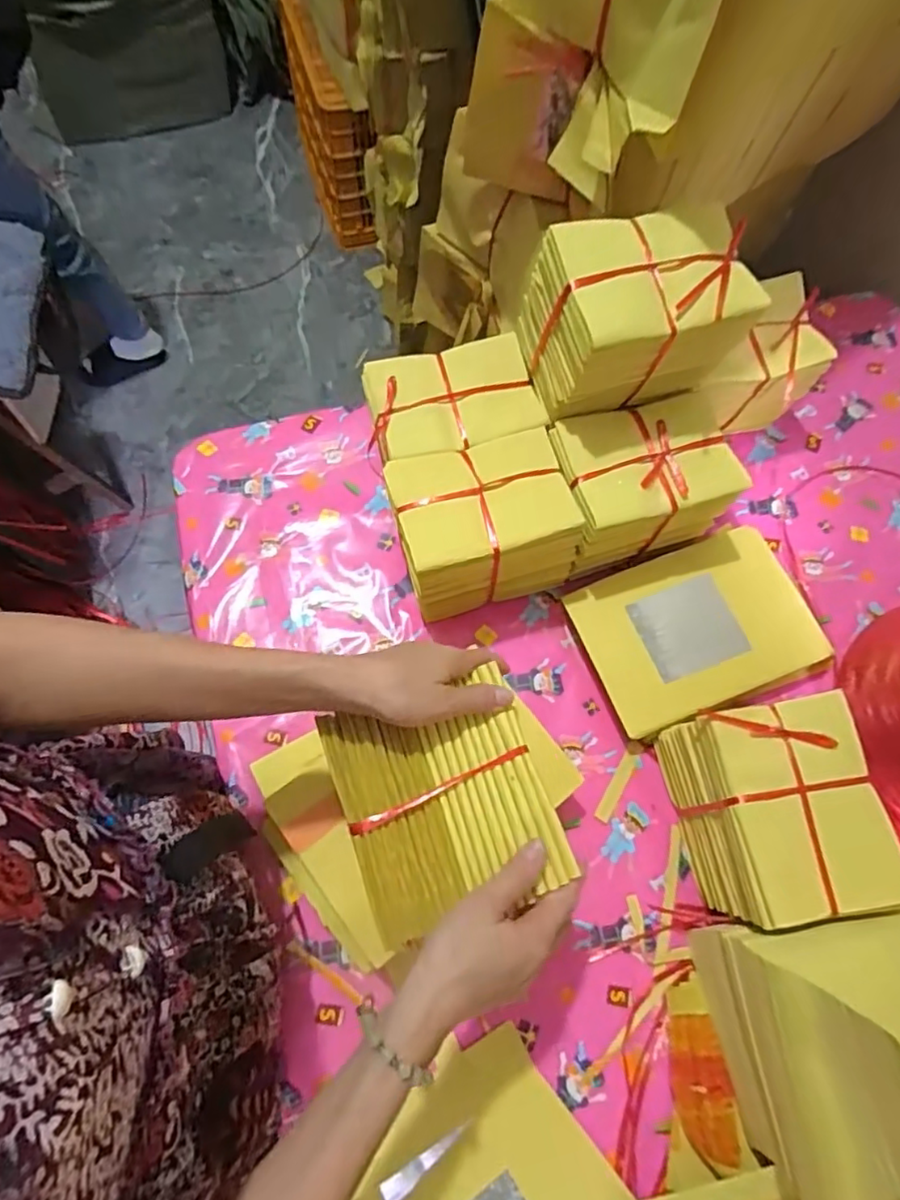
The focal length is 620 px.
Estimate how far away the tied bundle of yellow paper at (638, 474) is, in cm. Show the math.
Edge pixels: (578, 505), (746, 470)
Actual size ≈ 18.3 cm
Apparent size = √((746 − 578)² + (505 − 470)²) = 172 px
Distance from the camera = focal length × actual size ÷ apparent size = 620 × 18.3 ÷ 172 = 66.0 cm
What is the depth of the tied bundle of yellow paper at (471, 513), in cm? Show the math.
Edge pixels: (402, 545), (575, 499)
Actual size ≈ 18.4 cm
Apparent size = √((575 − 402)² + (545 − 499)²) = 179 px
Distance from the camera = focal length × actual size ÷ apparent size = 620 × 18.4 ÷ 179 = 63.7 cm
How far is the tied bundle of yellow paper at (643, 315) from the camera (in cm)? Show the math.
Edge pixels: (519, 312), (764, 310)
Actual size ≈ 22.7 cm
Apparent size = √((764 − 519)² + (312 − 310)²) = 245 px
Distance from the camera = focal length × actual size ÷ apparent size = 620 × 22.7 ÷ 245 = 57.4 cm
